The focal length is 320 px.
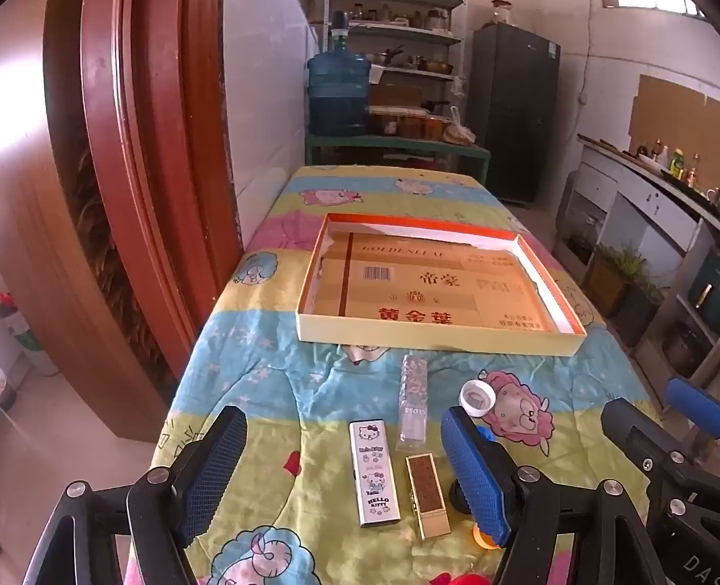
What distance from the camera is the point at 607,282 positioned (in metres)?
1.164

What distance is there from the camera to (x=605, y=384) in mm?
257

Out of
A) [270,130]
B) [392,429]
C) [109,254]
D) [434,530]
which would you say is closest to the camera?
[434,530]

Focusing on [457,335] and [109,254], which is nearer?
[457,335]

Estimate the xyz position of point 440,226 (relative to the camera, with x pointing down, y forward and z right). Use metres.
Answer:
(-0.098, 0.450, 0.118)

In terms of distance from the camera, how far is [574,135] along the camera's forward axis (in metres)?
1.780

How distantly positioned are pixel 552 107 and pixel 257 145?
8.076 feet

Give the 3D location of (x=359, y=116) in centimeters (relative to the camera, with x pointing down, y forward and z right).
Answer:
(-75.2, 120.0, 0.7)

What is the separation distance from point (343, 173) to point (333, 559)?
769 millimetres

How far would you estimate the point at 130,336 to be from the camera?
0.411 m

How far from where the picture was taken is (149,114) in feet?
0.744

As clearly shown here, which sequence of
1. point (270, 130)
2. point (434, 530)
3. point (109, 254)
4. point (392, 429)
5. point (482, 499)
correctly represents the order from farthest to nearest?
point (270, 130), point (109, 254), point (392, 429), point (434, 530), point (482, 499)

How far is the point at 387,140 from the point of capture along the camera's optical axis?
121.9cm

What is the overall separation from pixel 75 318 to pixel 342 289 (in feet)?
1.529

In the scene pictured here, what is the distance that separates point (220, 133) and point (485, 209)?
0.521 meters

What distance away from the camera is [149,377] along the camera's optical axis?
1.533ft

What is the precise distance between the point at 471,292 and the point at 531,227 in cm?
201.7

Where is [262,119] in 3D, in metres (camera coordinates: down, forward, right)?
(-0.312, 0.484, -0.168)

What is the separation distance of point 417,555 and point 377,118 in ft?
4.672

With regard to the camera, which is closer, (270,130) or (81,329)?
(81,329)

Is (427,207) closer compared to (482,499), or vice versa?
(482,499)

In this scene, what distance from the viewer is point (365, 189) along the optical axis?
65.1 centimetres

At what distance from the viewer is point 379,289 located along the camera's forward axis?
351mm
